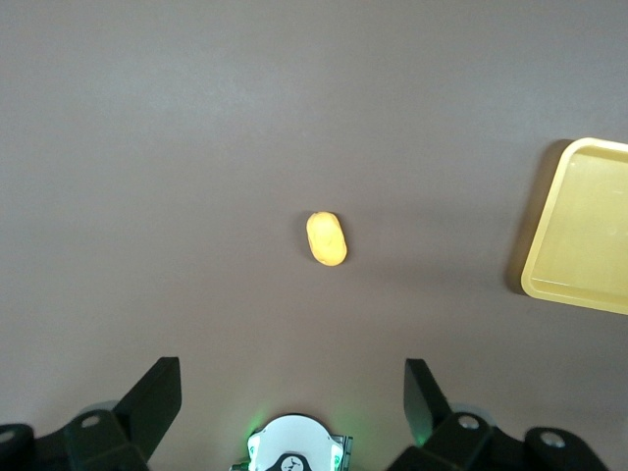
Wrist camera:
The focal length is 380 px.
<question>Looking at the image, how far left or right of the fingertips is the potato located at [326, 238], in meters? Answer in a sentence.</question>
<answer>The arm's lateral step to align the jaws with the potato located at [326, 238] is 0.024 m to the right.</answer>
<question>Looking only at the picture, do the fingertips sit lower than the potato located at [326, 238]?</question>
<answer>Yes.</answer>
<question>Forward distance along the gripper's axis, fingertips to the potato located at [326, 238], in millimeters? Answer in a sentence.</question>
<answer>The forward distance from the fingertips along the gripper's pointing direction to the potato located at [326, 238] is 415 mm.</answer>
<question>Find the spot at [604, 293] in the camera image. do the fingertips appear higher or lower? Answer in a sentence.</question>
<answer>In the camera image, the fingertips appear lower than the spot at [604, 293].</answer>
